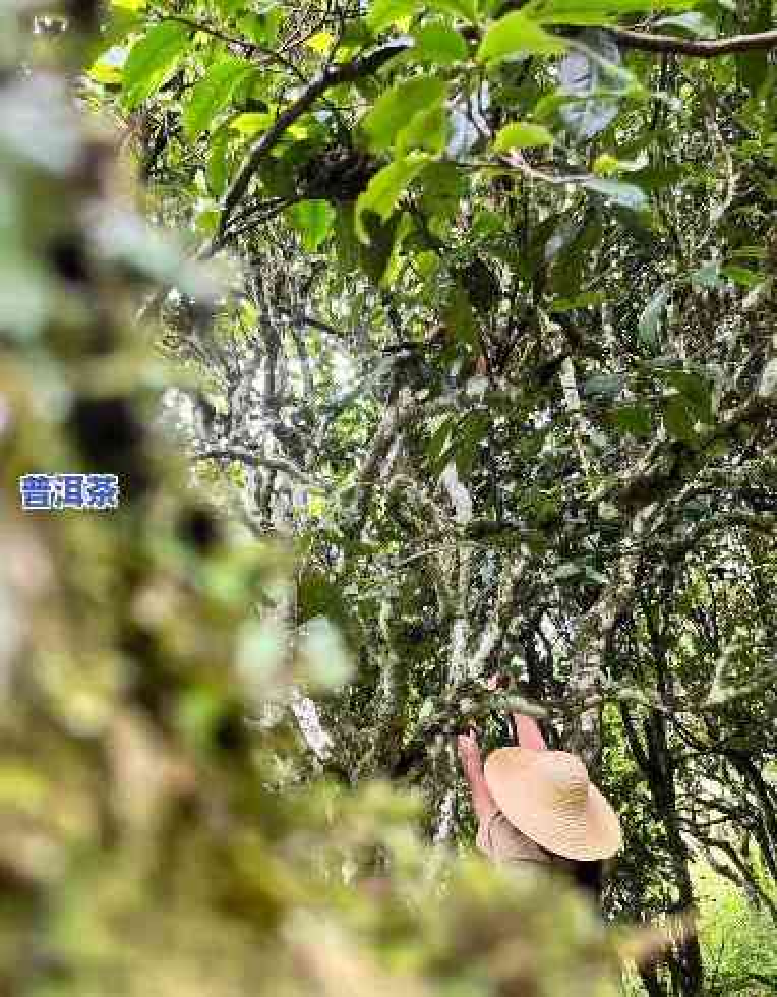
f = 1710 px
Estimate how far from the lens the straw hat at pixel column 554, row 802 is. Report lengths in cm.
395.7
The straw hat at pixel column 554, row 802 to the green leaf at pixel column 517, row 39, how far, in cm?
232.8
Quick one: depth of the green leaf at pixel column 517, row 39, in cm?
200.0
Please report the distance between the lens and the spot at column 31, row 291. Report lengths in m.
1.388
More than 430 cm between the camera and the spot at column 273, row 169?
no
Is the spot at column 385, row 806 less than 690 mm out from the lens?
no
